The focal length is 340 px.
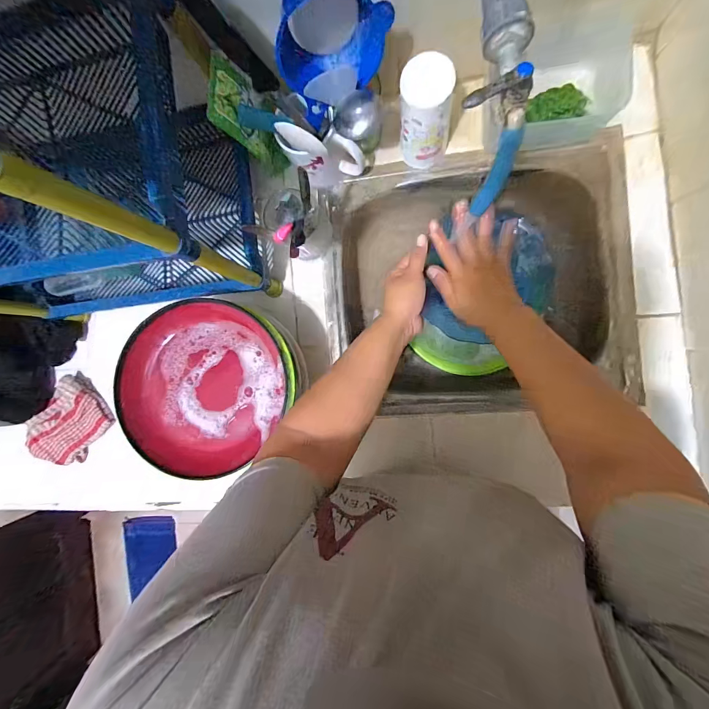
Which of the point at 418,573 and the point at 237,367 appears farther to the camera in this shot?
the point at 237,367

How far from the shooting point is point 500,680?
176 millimetres

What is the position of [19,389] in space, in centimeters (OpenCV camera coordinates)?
(-58.6, 6.1, 60.2)

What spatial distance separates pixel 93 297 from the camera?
619mm

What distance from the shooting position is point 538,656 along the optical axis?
0.18 m

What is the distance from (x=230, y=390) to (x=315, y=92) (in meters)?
0.38

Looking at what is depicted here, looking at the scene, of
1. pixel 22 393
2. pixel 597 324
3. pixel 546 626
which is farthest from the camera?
pixel 22 393

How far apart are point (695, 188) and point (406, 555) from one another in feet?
1.83

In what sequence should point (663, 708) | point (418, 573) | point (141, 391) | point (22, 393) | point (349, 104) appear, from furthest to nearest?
point (22, 393) > point (141, 391) > point (349, 104) > point (418, 573) > point (663, 708)

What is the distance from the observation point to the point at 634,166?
18.79 inches

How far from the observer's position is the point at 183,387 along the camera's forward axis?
1.526 ft

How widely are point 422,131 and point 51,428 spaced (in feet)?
2.57

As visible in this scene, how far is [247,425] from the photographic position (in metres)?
0.48

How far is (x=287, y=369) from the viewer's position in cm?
43.1

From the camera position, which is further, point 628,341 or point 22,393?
point 22,393

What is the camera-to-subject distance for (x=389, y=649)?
190 millimetres

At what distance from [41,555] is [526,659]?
82.1 centimetres

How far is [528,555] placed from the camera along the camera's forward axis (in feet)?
0.81

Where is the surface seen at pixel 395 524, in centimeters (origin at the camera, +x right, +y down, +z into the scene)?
(3.5, 14.3, 29.0)

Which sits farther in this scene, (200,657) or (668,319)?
(668,319)

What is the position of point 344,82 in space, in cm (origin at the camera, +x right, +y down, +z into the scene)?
(-1.2, -32.9, 41.6)

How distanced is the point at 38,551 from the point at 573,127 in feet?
3.63

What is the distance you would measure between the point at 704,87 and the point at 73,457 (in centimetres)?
108.1
